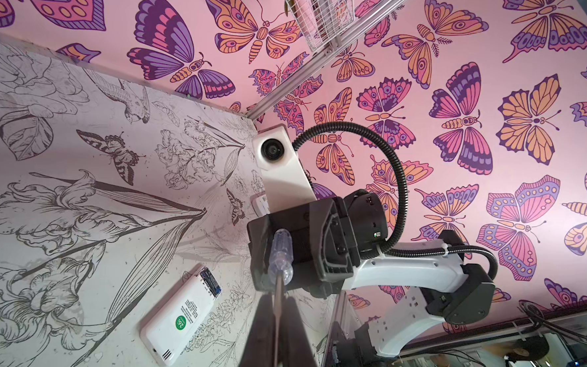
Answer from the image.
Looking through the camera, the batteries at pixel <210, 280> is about 0.359 meters away.
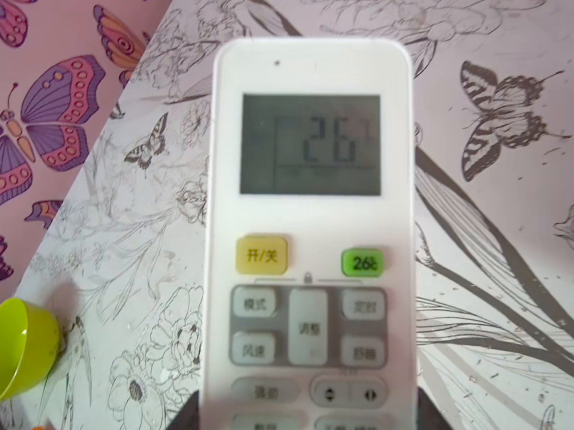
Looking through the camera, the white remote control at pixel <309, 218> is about 0.085 meters away.
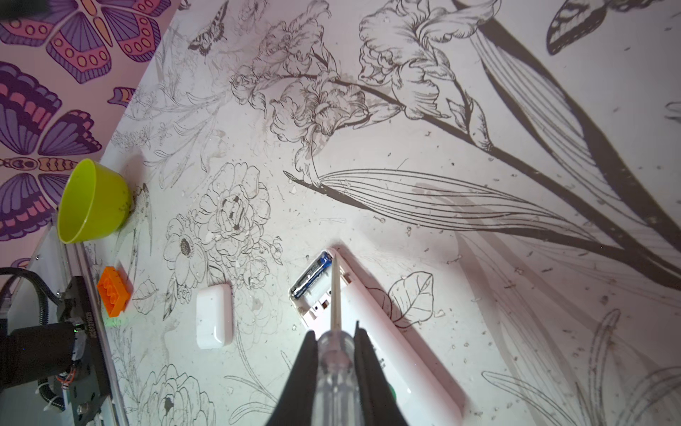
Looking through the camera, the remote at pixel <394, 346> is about 0.147 meters away.
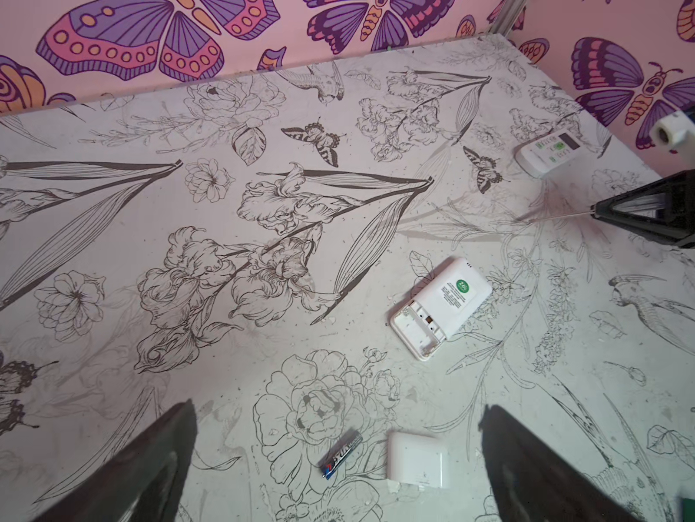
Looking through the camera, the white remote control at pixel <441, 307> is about 0.325 meters away.
